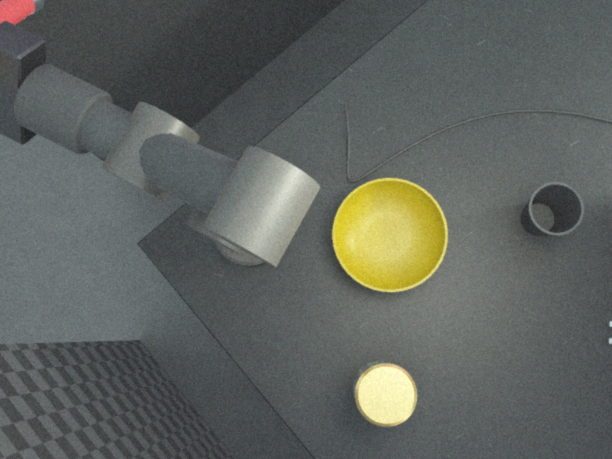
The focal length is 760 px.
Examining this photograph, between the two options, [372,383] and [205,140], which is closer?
[372,383]

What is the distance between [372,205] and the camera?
3.403 ft

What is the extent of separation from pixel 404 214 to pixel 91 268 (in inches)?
38.68

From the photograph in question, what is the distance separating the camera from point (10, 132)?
85.1cm

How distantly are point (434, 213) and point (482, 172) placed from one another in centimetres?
9.7

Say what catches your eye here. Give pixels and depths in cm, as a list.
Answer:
- can (384,393): 90.4 cm
- bowl (390,235): 103.6 cm
- cup (552,210): 102.9 cm

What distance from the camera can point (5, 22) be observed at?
805 mm

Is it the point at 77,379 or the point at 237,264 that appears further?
the point at 77,379

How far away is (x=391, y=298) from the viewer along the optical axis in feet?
3.374

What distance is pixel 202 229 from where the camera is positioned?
0.814 metres

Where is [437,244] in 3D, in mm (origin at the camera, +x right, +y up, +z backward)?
(174, -20, -1011)

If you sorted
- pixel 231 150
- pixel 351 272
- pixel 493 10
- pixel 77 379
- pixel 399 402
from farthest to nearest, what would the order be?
1. pixel 231 150
2. pixel 77 379
3. pixel 493 10
4. pixel 351 272
5. pixel 399 402

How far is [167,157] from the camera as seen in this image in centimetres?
73.7

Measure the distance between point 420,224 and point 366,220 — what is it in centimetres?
7.3

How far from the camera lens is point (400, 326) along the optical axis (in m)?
1.023

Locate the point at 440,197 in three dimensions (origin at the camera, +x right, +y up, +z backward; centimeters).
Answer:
(18.4, 4.4, -104.4)

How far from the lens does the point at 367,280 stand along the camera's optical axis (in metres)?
1.008

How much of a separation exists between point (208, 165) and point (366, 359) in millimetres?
433
